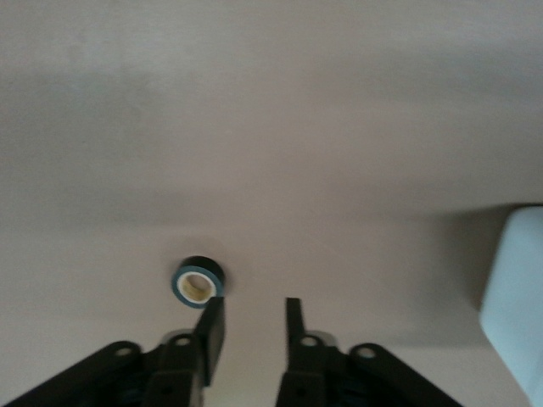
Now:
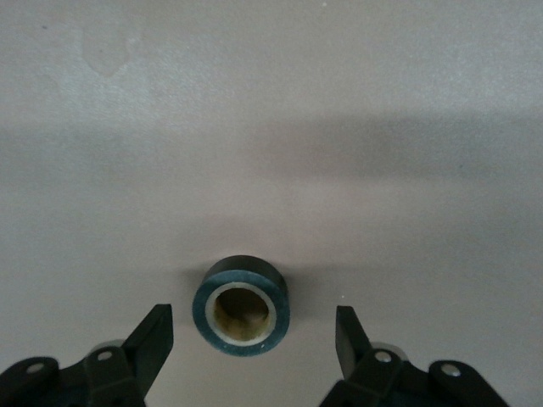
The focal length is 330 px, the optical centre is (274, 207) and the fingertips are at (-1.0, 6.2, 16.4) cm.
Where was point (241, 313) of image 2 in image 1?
[198, 285]
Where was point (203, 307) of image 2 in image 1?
[176, 283]
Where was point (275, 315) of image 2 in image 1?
[214, 288]
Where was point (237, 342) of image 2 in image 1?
[196, 301]
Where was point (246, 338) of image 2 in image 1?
[200, 299]
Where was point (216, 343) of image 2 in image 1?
[184, 302]
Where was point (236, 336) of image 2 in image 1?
[195, 298]
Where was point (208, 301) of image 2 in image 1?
[178, 280]
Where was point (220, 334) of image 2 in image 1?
[186, 297]
